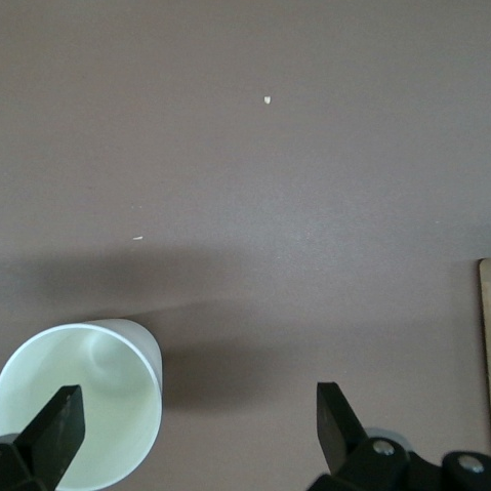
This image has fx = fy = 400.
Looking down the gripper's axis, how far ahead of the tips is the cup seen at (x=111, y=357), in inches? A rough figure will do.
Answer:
4
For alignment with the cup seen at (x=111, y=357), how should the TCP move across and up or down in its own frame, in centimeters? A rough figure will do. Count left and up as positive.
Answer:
(6, -2)
